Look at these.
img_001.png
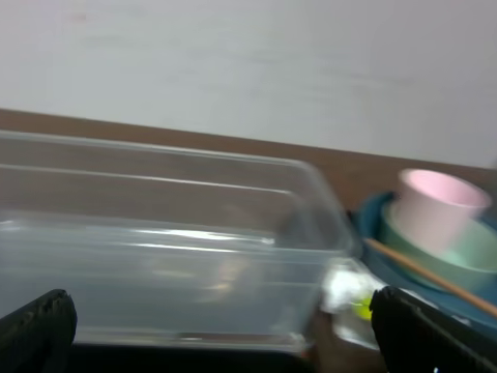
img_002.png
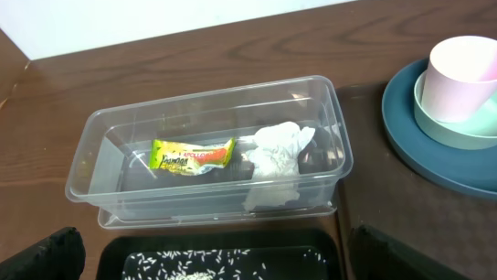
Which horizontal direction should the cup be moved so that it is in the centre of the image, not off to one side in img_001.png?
left

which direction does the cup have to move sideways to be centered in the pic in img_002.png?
left

